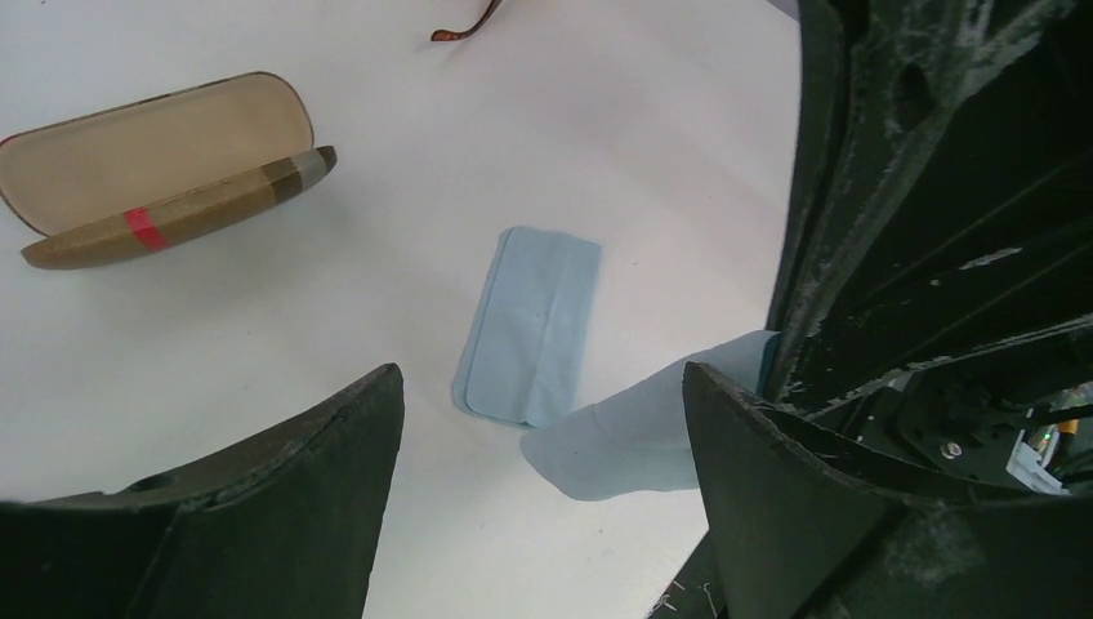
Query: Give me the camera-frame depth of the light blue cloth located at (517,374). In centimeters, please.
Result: The light blue cloth located at (517,374) sits about 32.5 centimeters away.
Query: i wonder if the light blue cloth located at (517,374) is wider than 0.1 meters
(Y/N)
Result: N.
